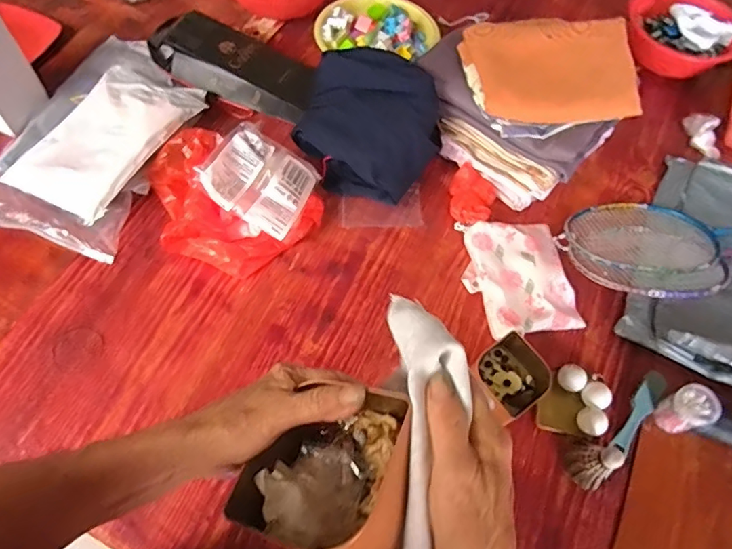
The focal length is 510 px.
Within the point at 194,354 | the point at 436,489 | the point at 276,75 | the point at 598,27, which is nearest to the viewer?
the point at 436,489

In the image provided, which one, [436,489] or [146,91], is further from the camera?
[146,91]

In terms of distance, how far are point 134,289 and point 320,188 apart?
1.191 feet

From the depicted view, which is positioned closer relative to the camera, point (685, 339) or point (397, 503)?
point (397, 503)

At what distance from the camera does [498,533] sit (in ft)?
0.891

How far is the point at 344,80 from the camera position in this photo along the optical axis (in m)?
0.868

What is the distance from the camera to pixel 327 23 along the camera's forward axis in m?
1.057

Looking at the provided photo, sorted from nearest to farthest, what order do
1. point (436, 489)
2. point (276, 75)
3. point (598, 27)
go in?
point (436, 489) < point (598, 27) < point (276, 75)

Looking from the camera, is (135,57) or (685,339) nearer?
(685,339)

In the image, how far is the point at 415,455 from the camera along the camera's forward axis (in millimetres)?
285

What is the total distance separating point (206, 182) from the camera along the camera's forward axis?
0.780 meters

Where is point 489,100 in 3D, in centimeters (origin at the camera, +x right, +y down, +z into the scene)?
(19.9, -28.3, 84.0)

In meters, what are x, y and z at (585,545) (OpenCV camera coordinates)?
(0.290, 0.360, 0.692)

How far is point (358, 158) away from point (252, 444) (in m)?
0.629

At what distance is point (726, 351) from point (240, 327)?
2.380 ft

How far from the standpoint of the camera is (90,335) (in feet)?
2.510

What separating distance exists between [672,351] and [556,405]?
0.664ft

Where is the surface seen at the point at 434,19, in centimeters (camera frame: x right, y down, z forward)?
(15.4, -57.5, 115.8)

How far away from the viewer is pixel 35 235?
830 mm

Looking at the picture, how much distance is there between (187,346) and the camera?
2.528 feet

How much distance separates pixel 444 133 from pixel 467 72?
0.357 ft

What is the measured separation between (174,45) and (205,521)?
86.7 cm

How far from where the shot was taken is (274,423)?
0.307 m
